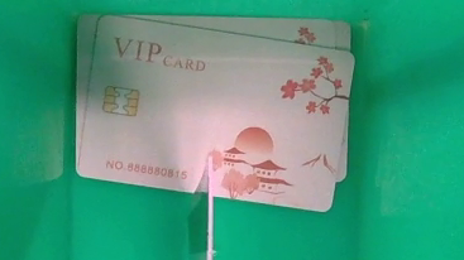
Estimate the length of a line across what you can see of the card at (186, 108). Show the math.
True size ~ 8.6 cm
Opposite edges: (86, 93), (342, 132)
Size in the image = sqrt((342 - 86)**2 + (132 - 93)**2) = 259 px
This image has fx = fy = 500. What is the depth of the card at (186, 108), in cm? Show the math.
Distance from the camera = focal length * true size / size in the image = 500 * 8.6 / 259 = 16.6 cm
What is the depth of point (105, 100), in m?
0.164
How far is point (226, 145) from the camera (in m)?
0.166
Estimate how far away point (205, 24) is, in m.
0.164
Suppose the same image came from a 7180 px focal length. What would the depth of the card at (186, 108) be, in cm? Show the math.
Distance from the camera = focal length * true size / size in the image = 7180 * 8.6 / 259 = 238.4 cm
